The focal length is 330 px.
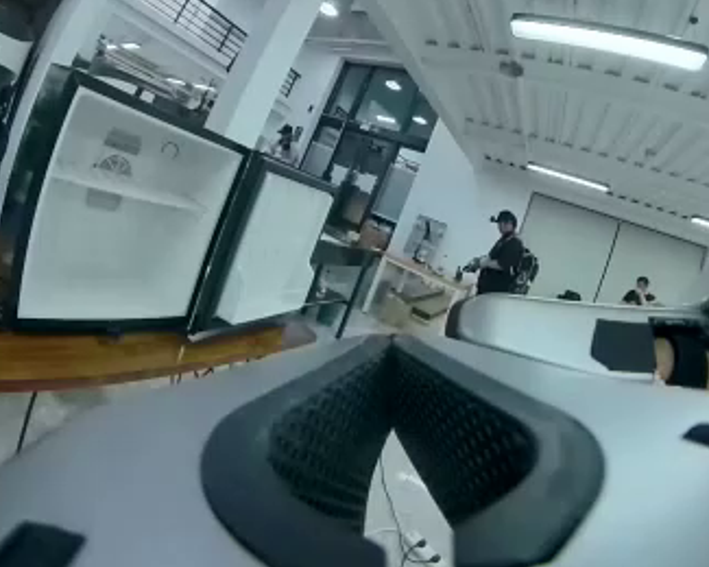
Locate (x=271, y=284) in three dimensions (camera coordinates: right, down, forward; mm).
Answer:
(-235, 8, 952)

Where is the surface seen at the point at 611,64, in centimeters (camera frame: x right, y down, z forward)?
(190.3, -147.9, 160.6)

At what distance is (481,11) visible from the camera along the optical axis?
1.71m

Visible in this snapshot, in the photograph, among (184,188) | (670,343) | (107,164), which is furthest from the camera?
(184,188)

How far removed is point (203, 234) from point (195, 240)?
3.5cm

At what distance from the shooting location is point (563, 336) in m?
0.11

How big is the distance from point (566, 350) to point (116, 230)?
0.94 m

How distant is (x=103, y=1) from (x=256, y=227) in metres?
1.34

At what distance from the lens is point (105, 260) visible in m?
0.76

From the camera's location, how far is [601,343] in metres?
0.11

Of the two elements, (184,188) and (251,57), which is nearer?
(184,188)

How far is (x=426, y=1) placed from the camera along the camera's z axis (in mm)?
1819

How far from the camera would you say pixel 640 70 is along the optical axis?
59.31 inches

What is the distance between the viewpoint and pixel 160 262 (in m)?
0.84

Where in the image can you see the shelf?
(112,188)

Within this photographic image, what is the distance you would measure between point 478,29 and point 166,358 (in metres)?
2.80

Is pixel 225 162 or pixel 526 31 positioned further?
pixel 526 31

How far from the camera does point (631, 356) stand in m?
0.10
